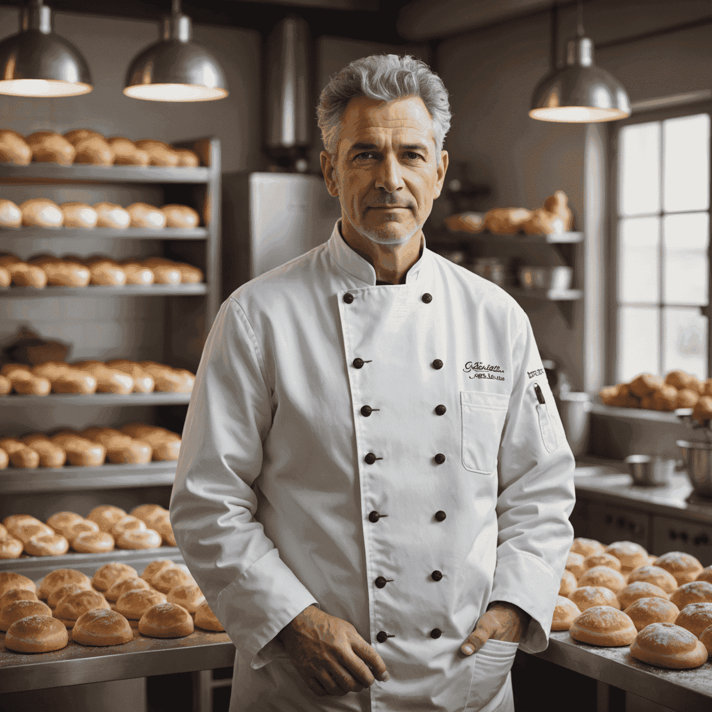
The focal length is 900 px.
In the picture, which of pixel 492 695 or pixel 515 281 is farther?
pixel 515 281

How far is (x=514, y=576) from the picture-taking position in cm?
152

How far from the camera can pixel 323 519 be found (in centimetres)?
146

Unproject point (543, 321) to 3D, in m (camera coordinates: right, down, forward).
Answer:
(1.00, -0.19, 4.79)

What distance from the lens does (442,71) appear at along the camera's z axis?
544cm

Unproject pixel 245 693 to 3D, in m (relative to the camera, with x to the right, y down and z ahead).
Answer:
(-0.19, 0.58, 1.55)

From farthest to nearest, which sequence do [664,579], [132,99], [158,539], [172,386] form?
[132,99]
[172,386]
[158,539]
[664,579]

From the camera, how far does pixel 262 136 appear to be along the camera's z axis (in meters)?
5.12

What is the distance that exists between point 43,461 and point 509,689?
8.85 feet

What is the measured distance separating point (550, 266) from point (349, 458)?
3.46 m

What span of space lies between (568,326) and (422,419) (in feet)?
10.8

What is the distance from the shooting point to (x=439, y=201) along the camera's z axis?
500 centimetres

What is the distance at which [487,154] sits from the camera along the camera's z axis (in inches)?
201

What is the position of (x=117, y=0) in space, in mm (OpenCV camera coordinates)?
(-1268, -1888, 4762)

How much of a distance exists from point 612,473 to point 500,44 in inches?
96.8

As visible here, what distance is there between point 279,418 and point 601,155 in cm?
351

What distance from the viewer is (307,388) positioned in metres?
1.48

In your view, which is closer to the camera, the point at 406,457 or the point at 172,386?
the point at 406,457

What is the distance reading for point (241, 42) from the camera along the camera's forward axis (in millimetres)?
5121

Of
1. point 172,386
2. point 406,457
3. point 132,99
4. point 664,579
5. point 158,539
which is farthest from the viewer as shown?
point 132,99

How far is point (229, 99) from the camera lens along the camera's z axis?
511 cm

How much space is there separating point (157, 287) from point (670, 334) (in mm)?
2413

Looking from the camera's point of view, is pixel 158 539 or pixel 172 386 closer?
pixel 158 539
